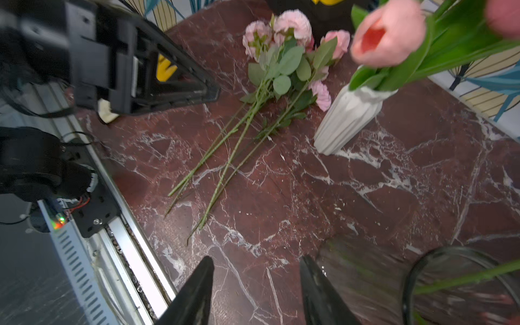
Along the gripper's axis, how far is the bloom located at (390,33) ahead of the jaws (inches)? 2.1 inches.
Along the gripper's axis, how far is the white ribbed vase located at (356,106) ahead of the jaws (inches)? 7.5 inches.
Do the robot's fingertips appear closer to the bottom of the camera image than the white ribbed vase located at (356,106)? Yep.
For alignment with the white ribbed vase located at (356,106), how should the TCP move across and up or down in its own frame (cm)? The gripper should go 13.5 centimeters right and 3.8 centimeters up.
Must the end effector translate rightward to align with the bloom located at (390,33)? yep
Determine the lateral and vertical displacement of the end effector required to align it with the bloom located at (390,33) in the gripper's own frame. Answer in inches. To line the gripper up with the bloom located at (390,33) in its own frame, it should move 2.8 inches right and 4.0 inches up.
